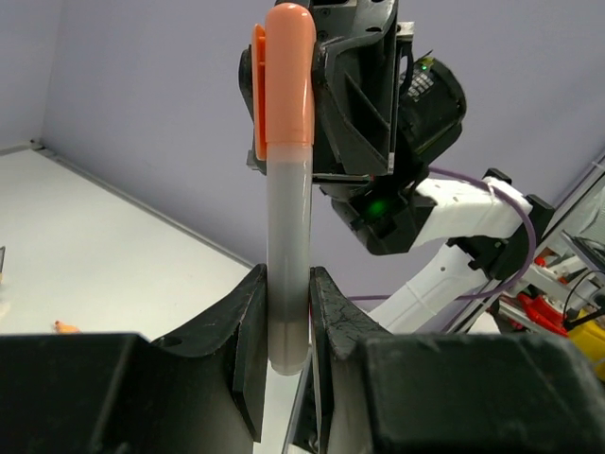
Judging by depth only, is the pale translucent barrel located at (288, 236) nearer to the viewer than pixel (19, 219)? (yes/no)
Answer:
yes
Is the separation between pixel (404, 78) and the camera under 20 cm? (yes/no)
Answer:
no
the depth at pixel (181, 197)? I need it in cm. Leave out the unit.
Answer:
83
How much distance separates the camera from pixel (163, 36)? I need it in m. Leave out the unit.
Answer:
0.70
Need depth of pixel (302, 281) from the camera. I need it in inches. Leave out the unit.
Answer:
5
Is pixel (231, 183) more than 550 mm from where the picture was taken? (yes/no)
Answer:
yes
